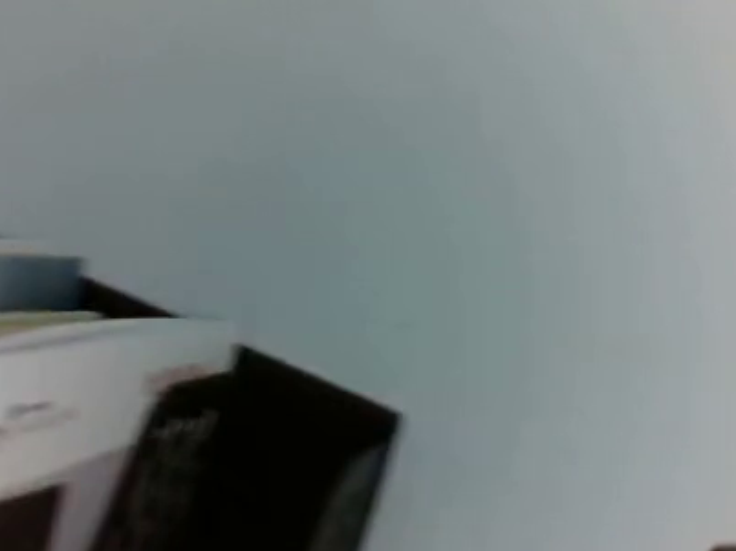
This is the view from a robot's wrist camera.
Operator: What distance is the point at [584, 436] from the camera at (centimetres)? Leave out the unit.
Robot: 43.4
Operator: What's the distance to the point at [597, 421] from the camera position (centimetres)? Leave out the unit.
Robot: 43.3
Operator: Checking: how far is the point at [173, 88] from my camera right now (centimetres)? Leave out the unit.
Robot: 49.7
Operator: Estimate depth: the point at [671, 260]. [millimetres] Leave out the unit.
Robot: 431
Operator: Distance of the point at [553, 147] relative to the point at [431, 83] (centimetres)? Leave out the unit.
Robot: 5.8
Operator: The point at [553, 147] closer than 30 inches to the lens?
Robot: Yep.
